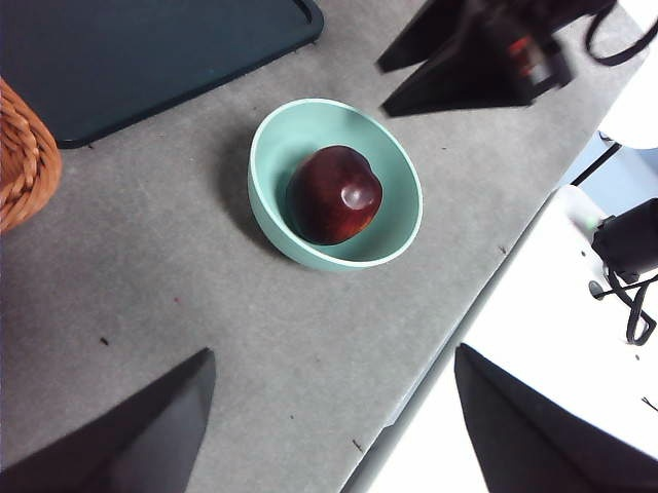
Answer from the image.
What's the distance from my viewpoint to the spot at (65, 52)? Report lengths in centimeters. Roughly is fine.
Estimated at 30 centimeters.

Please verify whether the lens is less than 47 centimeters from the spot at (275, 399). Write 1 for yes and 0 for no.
1

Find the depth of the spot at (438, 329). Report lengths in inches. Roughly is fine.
The camera is 14 inches from the spot at (438, 329).

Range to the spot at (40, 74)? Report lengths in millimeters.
289 millimeters, roughly.

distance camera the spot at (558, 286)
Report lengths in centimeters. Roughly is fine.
About 42 centimeters from the camera.

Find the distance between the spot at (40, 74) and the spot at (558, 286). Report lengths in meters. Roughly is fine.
It's about 0.43 meters.

